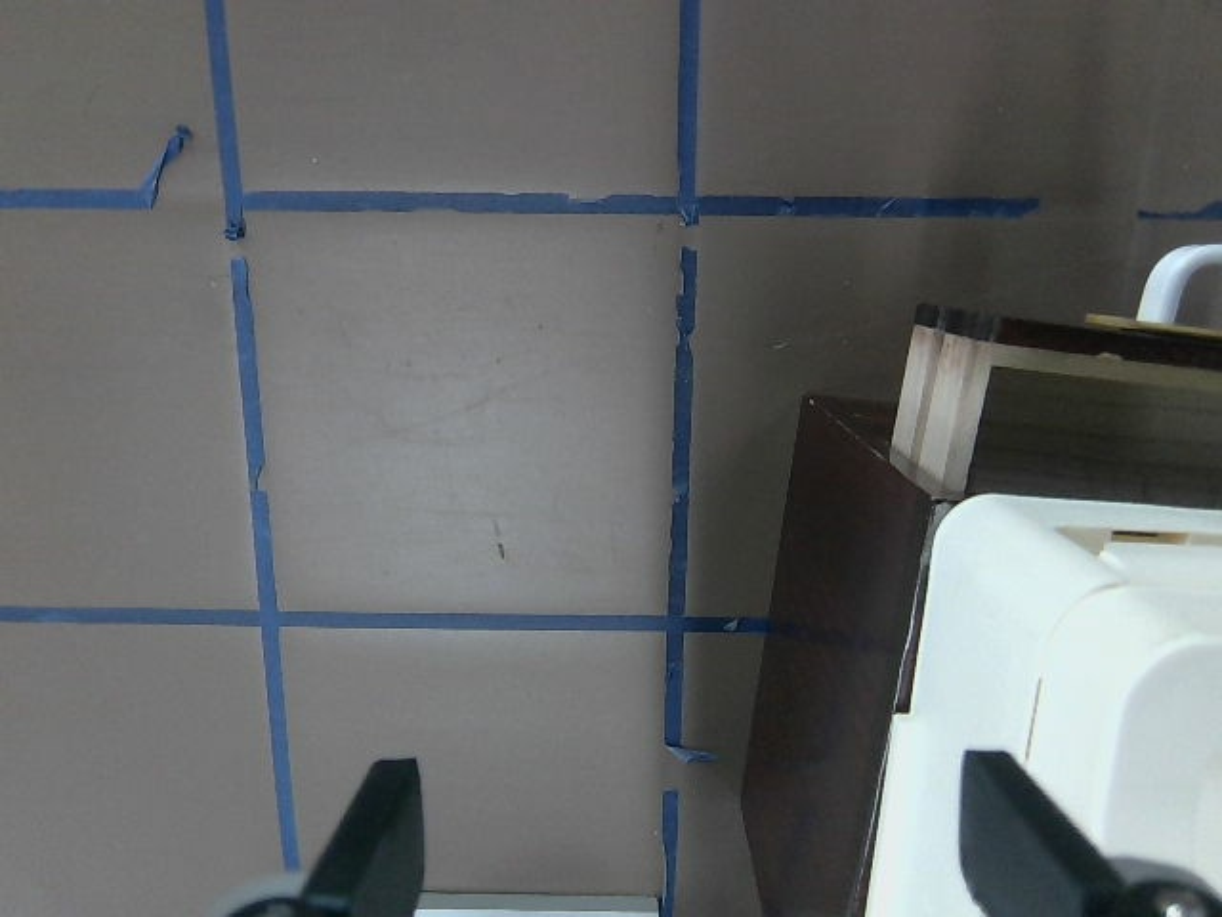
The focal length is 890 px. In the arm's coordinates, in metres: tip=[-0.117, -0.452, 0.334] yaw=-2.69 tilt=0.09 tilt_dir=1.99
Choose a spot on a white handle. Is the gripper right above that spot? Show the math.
White handle: pixel (1177, 266)
Where the gripper would land: (644, 444)
Offset right in the picture ≈ 0.241 m
Offset up in the picture ≈ 0.091 m
Picture right, in the arm's axes = (cos(yaw), sin(yaw)) = (cos(-2.69), sin(-2.69)) = (-0.900, -0.436)
Picture up, in the arm's axes = (-sin(yaw), cos(yaw)) = (0.436, -0.900)
Move = offset right × picture right + offset up × picture up = 0.241 × (-0.900, -0.436) + 0.091 × (0.436, -0.900) = (-0.177, -0.187) m
New position = tip + move = (-0.117, -0.452) + (-0.177, -0.187) = (-0.294, -0.639) m
Distance to move = √((-0.177)² + (-0.187)²) = 0.257 m
Lined up (within 0.02 m)? 0.257 ≥ 0.02, so no
